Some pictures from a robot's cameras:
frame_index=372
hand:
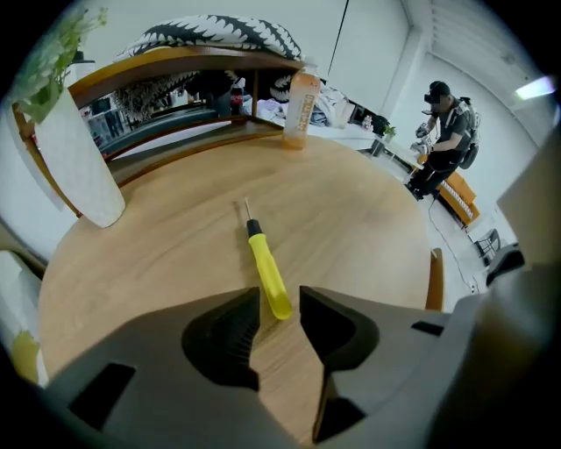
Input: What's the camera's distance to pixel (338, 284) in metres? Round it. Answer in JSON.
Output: {"estimate_m": 0.13}
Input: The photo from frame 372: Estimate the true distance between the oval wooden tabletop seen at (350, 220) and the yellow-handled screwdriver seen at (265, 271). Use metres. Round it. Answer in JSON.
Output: {"estimate_m": 0.16}
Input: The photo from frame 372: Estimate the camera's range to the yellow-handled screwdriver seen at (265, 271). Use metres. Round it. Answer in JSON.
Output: {"estimate_m": 0.12}
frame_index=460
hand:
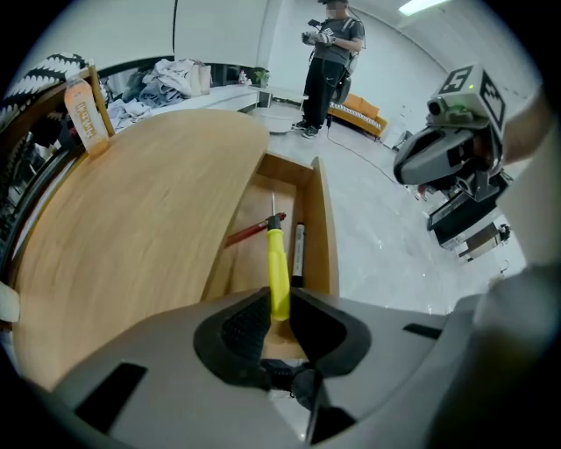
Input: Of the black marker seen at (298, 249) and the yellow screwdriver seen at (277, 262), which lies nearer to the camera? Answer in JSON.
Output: {"estimate": "yellow screwdriver"}
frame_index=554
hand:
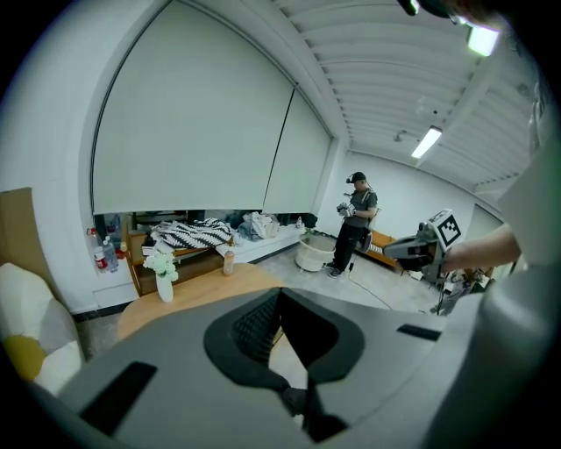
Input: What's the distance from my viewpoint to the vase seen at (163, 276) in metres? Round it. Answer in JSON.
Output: {"estimate_m": 0.48}
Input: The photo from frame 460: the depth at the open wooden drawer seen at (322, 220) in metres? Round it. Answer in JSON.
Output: {"estimate_m": 0.21}
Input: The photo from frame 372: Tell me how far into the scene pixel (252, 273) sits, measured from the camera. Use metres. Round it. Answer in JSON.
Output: {"estimate_m": 0.13}
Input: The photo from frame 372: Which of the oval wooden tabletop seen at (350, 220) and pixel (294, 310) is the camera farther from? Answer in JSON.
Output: {"estimate": "oval wooden tabletop seen at (350, 220)"}
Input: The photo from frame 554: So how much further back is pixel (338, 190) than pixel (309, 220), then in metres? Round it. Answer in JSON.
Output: {"estimate_m": 0.81}
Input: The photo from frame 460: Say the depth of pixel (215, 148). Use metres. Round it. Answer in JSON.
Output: {"estimate_m": 0.18}
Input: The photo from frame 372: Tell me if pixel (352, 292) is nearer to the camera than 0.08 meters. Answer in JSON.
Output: {"estimate": false}
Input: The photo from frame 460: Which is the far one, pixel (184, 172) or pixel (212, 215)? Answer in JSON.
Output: {"estimate": "pixel (184, 172)"}
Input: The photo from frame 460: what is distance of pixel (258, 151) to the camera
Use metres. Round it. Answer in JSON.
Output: {"estimate_m": 0.20}
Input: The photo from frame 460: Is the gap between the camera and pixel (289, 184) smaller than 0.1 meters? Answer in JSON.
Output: {"estimate": false}
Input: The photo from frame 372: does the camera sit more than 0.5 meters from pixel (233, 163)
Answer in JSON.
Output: {"estimate": false}
